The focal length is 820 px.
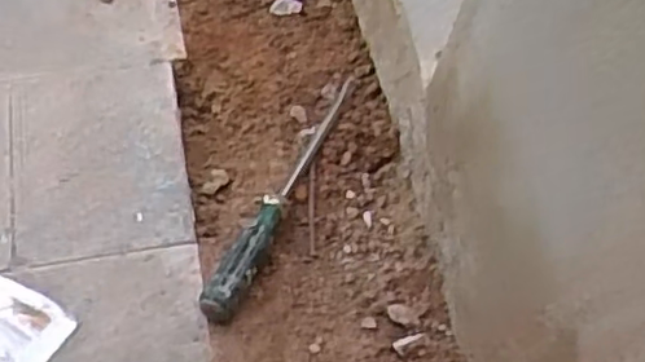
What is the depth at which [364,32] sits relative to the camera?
631mm

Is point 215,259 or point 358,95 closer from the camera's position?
point 215,259

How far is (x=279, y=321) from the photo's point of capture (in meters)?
0.495

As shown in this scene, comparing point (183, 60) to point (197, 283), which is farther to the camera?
point (183, 60)

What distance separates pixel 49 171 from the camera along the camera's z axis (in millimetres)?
534

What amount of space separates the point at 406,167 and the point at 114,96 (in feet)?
0.682

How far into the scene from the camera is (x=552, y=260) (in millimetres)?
370

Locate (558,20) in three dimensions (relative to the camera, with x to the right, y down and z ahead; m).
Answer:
(0.096, -0.065, 0.344)

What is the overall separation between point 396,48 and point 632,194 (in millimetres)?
289

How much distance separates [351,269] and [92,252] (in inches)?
6.38

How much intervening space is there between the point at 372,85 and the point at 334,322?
0.617 feet

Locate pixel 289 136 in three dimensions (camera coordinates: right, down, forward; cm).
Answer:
(-2.3, -3.1, 57.4)

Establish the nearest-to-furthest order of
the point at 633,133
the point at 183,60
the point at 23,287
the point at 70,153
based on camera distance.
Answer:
the point at 633,133, the point at 23,287, the point at 70,153, the point at 183,60

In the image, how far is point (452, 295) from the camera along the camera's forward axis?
48.8cm

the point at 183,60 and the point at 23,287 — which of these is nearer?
the point at 23,287

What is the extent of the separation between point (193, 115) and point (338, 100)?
10.7cm

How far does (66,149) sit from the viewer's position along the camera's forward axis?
1.789ft

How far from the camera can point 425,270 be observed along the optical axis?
52.0 centimetres

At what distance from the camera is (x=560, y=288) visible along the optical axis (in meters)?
0.364

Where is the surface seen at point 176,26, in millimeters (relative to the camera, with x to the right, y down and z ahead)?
(-108, -115, 610)

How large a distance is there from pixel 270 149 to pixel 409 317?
0.156 m

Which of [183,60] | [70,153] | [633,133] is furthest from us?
[183,60]

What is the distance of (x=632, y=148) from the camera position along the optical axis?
0.300m
